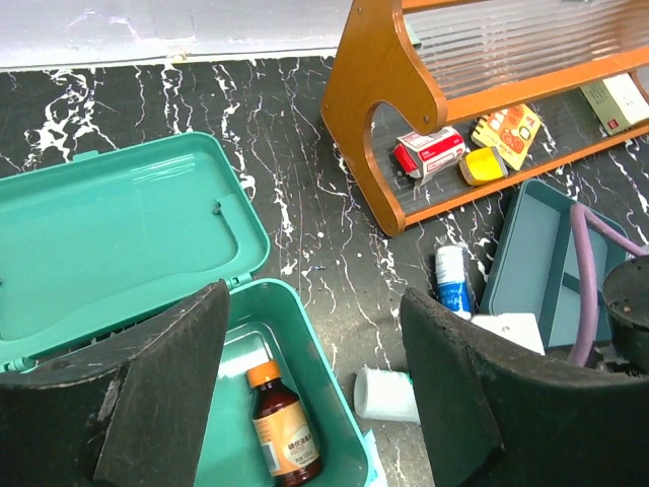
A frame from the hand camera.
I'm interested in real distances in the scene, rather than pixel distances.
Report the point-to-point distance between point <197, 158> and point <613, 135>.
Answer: 61.0 centimeters.
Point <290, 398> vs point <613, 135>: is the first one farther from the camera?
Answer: No.
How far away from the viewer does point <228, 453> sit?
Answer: 34.6 centimeters.
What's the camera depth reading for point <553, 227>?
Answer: 51.1 centimeters.
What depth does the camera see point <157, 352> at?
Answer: 8.8 centimeters.
